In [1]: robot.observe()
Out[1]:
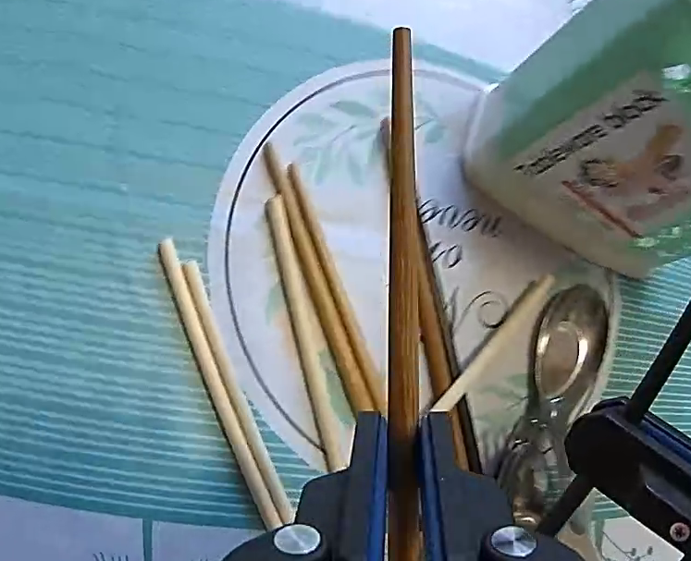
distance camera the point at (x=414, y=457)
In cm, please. Maybe 11.7 cm.
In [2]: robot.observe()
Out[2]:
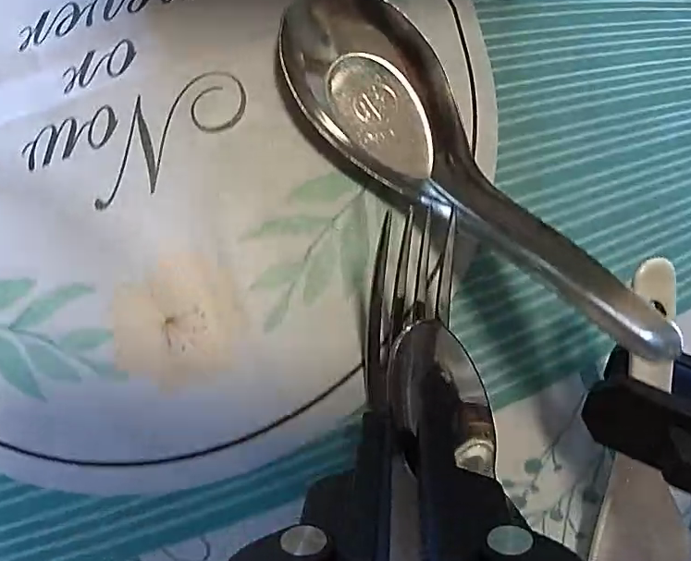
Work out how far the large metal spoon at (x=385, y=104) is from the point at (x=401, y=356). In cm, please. ~6.7 cm
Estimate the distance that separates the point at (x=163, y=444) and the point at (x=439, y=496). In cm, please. Looks like 6.8 cm.
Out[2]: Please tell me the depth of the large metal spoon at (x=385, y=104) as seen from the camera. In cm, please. 14.8 cm from the camera.
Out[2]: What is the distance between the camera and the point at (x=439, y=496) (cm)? I'd estimate 9.2 cm.
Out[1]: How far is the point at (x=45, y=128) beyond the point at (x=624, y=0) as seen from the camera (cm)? 3.5 cm behind.
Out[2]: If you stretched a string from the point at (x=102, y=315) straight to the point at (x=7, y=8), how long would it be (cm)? About 9.7 cm.
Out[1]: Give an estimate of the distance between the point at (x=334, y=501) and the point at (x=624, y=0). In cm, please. About 19.0 cm.
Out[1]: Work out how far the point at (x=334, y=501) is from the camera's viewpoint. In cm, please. I'd estimate 9.6 cm.
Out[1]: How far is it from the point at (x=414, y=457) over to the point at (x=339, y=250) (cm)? Close to 13.0 cm.
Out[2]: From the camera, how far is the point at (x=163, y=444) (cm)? It's roughly 12.5 cm from the lens.
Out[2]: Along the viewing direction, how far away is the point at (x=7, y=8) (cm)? 13.2 cm or so.
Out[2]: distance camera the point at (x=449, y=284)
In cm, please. About 14.4 cm.
